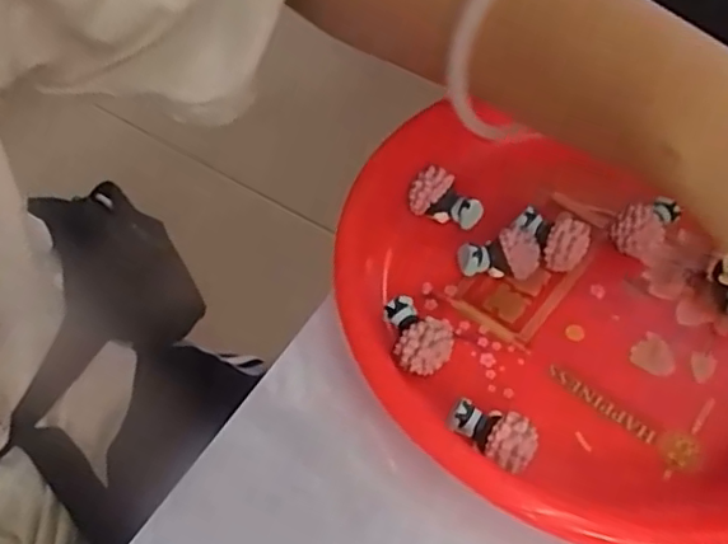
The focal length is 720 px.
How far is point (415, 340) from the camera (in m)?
0.245
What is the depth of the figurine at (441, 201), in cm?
28.9
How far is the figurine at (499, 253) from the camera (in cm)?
27.5
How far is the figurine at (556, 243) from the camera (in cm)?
27.8
